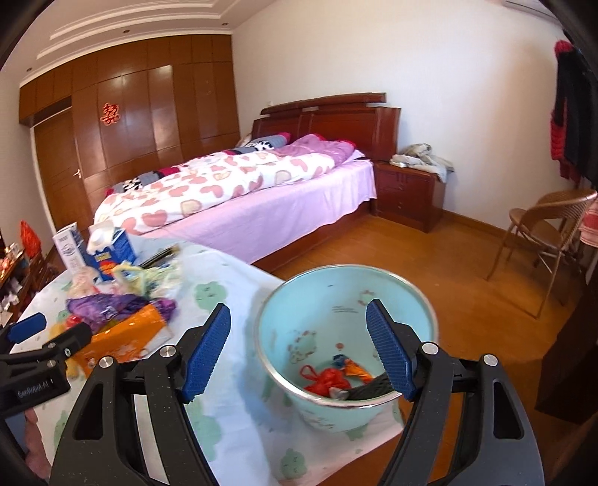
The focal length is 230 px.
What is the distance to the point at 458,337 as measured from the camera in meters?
0.781

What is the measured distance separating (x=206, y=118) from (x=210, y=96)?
394mm

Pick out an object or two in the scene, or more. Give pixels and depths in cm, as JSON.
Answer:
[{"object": "blue bin", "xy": [346, 337], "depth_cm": 40.1}]

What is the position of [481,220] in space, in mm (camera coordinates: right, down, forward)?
(1606, -219, 1513)

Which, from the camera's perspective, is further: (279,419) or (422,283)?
(422,283)

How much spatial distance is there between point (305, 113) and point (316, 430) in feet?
8.653

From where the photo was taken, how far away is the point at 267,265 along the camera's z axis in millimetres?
1320

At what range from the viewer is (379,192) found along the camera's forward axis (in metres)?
1.797

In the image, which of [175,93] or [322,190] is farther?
[175,93]

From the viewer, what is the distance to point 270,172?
4.117ft

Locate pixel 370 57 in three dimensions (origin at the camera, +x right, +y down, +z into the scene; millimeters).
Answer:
(704, -1785, 1561)

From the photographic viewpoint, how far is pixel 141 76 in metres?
2.061

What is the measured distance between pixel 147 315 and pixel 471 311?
1273 mm

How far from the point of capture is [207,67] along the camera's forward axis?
269.8 centimetres

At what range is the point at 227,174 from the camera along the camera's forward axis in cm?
118.4

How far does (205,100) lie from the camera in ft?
9.650

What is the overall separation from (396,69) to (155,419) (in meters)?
2.346

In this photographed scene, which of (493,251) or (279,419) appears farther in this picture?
(493,251)
